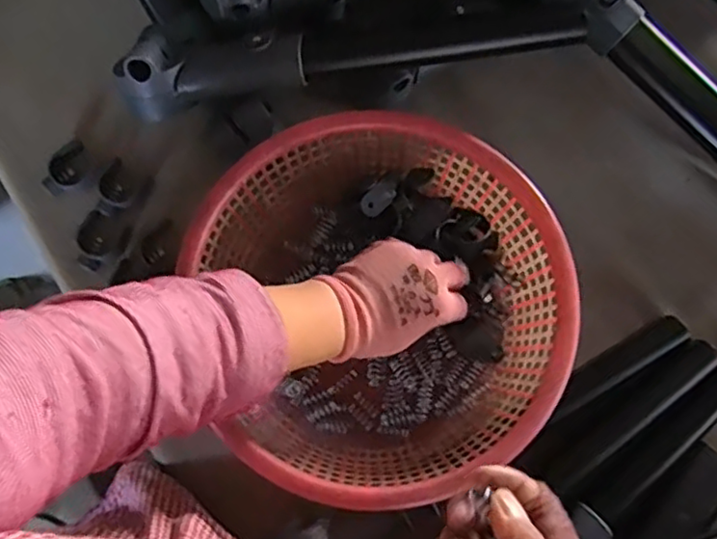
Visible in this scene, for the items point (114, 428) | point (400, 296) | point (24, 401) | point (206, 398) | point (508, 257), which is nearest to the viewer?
point (24, 401)

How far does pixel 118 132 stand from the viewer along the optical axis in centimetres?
61.0

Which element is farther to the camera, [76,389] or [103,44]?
[103,44]

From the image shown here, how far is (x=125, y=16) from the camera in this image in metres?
0.624

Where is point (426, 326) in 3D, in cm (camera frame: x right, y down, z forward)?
(5.0, 4.2, 47.6)

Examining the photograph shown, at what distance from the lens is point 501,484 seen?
1.064 feet

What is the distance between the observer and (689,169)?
0.620 meters

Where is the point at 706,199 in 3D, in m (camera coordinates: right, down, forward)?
(0.334, -0.067, 0.615)

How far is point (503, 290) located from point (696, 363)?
0.550ft

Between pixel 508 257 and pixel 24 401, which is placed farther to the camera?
pixel 508 257

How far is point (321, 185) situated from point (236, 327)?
235mm

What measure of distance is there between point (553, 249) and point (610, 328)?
0.122 m

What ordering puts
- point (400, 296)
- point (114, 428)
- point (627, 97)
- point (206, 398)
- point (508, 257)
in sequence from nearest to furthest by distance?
point (114, 428) → point (206, 398) → point (400, 296) → point (508, 257) → point (627, 97)

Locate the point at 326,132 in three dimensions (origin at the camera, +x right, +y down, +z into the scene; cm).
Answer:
(-2.6, -11.1, 52.1)

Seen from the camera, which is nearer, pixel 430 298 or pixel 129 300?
pixel 129 300

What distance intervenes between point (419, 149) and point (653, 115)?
245 mm

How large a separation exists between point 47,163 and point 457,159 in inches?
15.07

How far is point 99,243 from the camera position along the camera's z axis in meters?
0.592

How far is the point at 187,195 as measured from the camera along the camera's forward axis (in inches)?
23.45

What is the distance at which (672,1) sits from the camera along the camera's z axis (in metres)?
0.633

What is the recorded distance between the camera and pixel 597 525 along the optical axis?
0.502 metres

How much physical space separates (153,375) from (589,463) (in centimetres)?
36.0

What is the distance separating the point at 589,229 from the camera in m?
0.607
